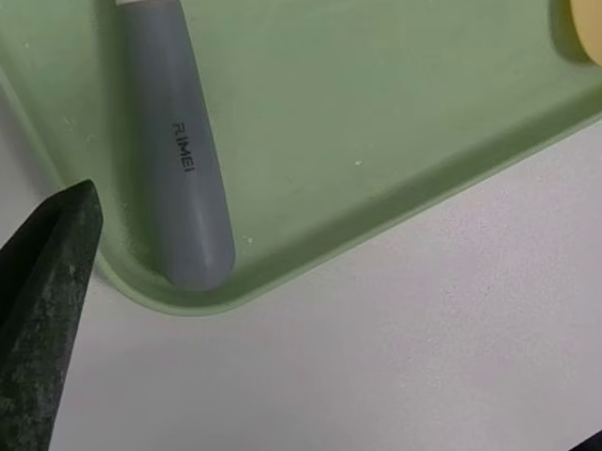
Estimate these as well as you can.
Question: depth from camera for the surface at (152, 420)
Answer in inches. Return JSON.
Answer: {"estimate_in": 9.1}

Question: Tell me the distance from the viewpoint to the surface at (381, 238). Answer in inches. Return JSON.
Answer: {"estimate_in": 9.6}

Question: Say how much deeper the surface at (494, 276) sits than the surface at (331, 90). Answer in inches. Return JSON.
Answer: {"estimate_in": 1.6}

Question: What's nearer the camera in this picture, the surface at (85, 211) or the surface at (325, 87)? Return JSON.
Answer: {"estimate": "surface at (85, 211)"}

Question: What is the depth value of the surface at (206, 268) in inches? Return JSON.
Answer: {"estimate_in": 8.0}

